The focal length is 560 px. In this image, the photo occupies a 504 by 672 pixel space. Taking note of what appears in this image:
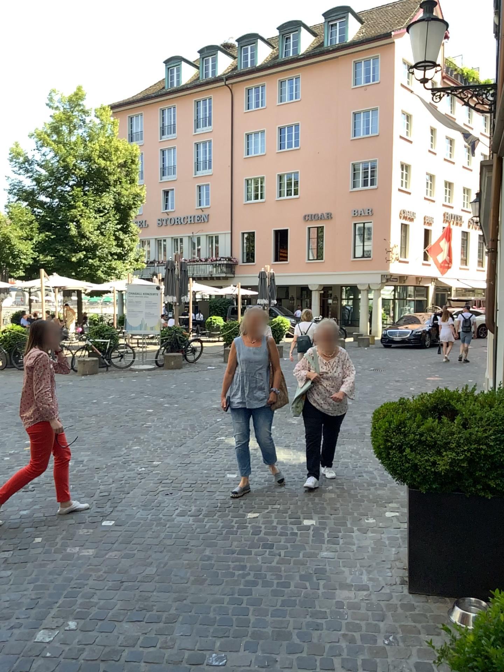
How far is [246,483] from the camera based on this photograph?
4777mm

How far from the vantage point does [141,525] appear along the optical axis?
4.20m

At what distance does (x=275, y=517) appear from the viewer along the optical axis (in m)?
4.34

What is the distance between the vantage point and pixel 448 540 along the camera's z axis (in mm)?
3125

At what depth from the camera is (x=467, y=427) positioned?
3029 millimetres

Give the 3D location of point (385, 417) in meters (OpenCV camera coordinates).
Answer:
(0.80, 0.50, 3.38)

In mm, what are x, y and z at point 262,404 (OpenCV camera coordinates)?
(82, 613, 4895)

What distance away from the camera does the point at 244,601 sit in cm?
310

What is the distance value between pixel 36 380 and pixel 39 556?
1306mm

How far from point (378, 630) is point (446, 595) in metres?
0.53

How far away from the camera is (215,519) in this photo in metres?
4.29

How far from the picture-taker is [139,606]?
3055 millimetres

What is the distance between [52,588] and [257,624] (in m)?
1.26

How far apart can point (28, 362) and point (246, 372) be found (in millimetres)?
1755

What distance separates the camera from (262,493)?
4.88 metres

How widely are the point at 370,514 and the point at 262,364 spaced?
148 centimetres

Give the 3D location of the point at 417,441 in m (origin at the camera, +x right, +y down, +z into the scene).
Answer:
(0.92, 0.60, 3.15)
